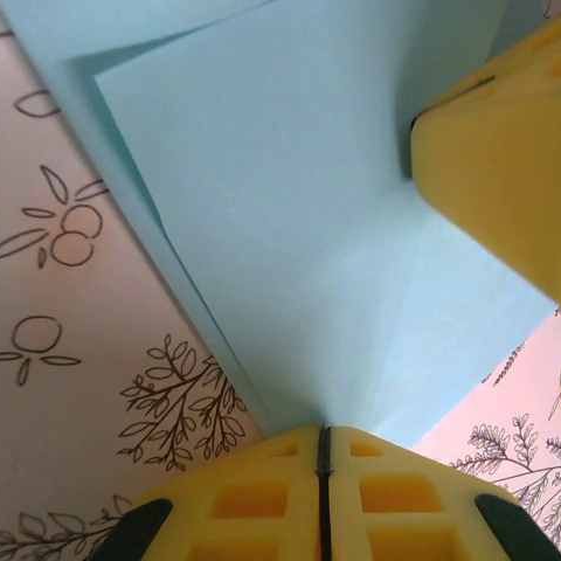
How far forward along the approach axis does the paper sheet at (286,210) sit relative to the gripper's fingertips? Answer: 0.6 centimetres forward.
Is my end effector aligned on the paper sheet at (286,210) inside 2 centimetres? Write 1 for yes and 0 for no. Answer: 0
